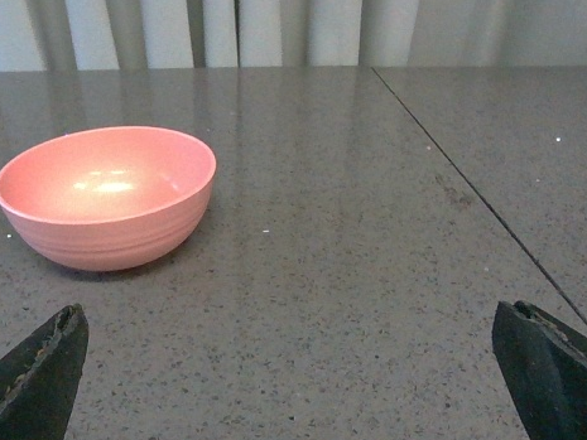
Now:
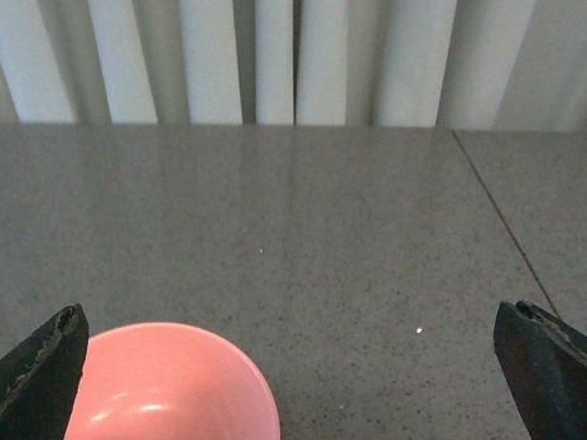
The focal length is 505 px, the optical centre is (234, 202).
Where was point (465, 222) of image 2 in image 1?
[378, 114]
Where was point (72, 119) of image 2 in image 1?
[42, 68]
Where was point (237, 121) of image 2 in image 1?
[190, 66]
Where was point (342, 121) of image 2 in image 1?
[280, 63]
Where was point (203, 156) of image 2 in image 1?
[161, 87]
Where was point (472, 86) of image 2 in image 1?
[385, 32]
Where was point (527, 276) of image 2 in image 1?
[424, 139]
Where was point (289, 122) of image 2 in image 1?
[234, 65]
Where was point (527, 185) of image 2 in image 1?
[429, 95]
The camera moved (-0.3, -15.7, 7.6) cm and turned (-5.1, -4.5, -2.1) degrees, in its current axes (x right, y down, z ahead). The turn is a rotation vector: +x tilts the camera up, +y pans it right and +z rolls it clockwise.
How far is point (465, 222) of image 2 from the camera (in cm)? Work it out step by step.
Same point in image 1: (378, 114)
Lens distortion: small
Without the rotation = (378, 114) rotated by (5.1, 4.5, 2.1) degrees = (429, 70)
Parallax in y = 70 - 222 = -152 px
Pixels from centre = 70 - 202 = -132 px
Depth = (focal length · move down - pixels from centre · move ahead) / parallax = (505 · (-15.7) - (-132) · 7.6) / (-152) = (-7928.5 - (-1003.2)) / (-152) = -6925.3 / (-152) = 45.6 cm
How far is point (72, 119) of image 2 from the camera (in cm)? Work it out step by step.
Same point in image 1: (42, 68)
Lens distortion: small
Without the rotation = (42, 68) rotated by (5.1, 4.5, 2.1) degrees = (87, 16)
Parallax in y = 16 - 119 = -103 px
Pixels from centre = 16 - 202 = -186 px
Depth = (focal length · move down - pixels from centre · move ahead) / parallax = (505 · (-15.7) - (-186) · 7.6) / (-103) = (-7928.5 - (-1413.6)) / (-103) = -6514.9 / (-103) = 63.3 cm
